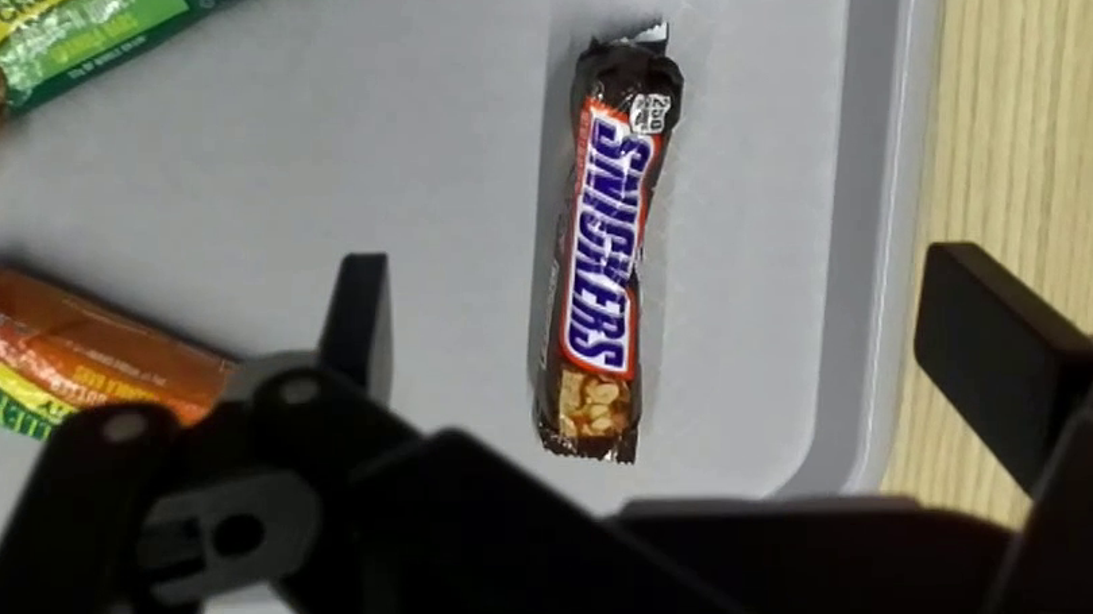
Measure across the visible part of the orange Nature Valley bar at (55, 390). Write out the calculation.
Actual span ≈ 4.2 cm
Opposite edges: (36, 438), (92, 302)
Span in the image = √((92 − 36)² + (438 − 302)²) = 147 px
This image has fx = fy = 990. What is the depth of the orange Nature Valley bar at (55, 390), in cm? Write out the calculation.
Distance from the camera = focal length × actual span / span in the image = 990 × 4.2 / 147 = 28.3 cm
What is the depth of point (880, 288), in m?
0.309
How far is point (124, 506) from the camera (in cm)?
9.7
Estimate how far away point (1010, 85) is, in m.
0.302
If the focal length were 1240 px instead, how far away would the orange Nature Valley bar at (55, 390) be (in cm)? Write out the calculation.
Distance from the camera = focal length × actual span / span in the image = 1240 × 4.2 / 147 = 35.4 cm
